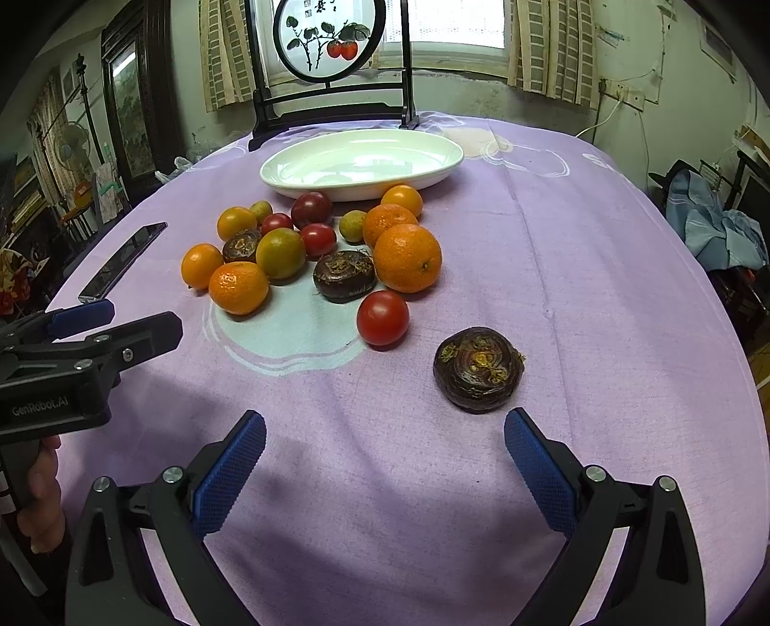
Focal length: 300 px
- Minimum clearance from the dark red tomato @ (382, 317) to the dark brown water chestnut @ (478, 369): 2.4 cm
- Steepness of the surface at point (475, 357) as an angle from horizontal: 8 deg
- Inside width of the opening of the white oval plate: 24.0 cm
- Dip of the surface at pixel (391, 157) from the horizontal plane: 3 deg
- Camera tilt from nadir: 43 deg
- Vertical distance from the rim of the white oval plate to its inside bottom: 3.1 cm
